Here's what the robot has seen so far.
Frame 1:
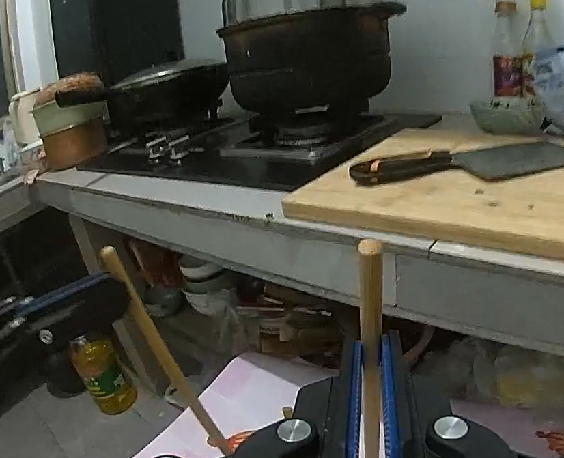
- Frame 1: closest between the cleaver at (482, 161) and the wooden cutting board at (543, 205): the wooden cutting board
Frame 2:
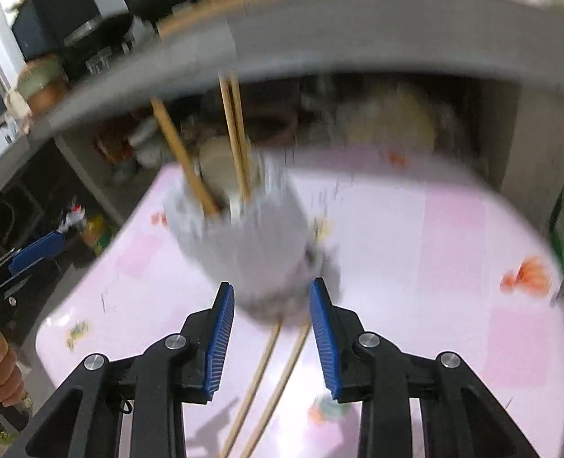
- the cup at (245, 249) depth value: 22.3 cm
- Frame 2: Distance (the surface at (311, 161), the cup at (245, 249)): 31.4 cm
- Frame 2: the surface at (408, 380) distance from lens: 6.6 cm
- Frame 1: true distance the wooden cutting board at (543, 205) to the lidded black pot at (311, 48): 38.3 cm
